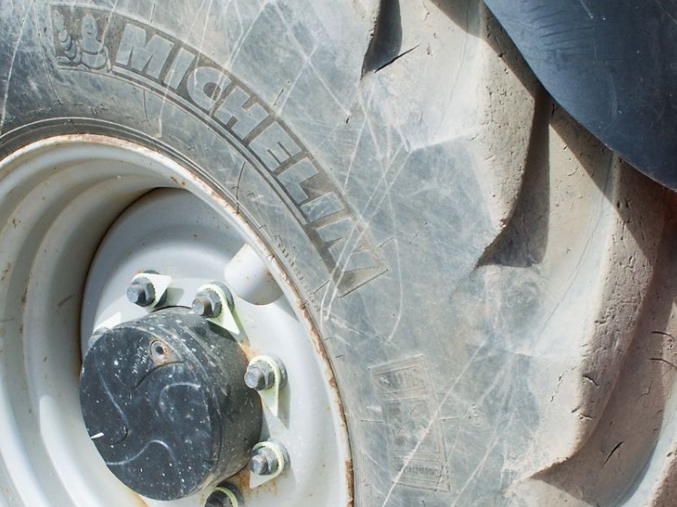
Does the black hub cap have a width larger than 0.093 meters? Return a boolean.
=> true
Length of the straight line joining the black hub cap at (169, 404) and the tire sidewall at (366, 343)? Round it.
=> 0.3 meters
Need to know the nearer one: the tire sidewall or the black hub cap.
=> the tire sidewall
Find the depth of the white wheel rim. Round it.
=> 2.2 meters
